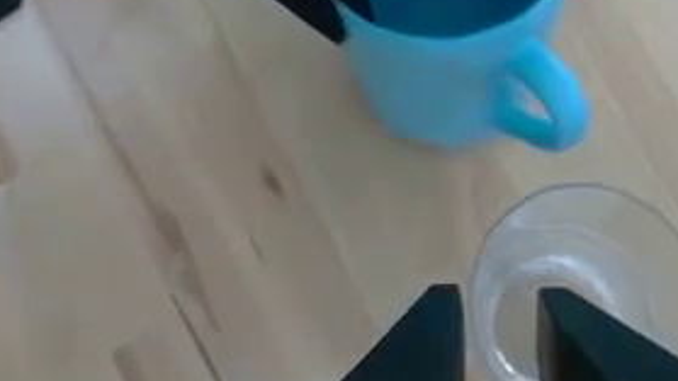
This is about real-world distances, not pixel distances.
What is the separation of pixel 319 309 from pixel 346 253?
0.148m

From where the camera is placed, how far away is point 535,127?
26.3 centimetres

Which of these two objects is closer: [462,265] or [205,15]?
[462,265]

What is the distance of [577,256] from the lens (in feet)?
1.037

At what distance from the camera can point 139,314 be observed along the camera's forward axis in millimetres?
480

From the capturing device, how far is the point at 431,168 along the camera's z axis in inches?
13.18

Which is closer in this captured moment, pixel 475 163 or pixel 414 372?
pixel 414 372

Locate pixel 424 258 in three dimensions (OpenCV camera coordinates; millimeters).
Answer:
(36, 28, 324)

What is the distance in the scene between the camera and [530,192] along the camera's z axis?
0.327m

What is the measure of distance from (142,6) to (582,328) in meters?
0.497

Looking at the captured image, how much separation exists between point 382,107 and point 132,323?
243 millimetres

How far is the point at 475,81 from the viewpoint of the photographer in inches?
10.20

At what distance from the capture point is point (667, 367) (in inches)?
3.04

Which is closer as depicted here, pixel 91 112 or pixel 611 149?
pixel 611 149

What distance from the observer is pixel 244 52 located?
1.714 feet

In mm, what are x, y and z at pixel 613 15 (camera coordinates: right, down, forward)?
(125, -80, 346)

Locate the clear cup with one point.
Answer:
(603, 256)

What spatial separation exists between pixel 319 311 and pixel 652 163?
0.220 metres
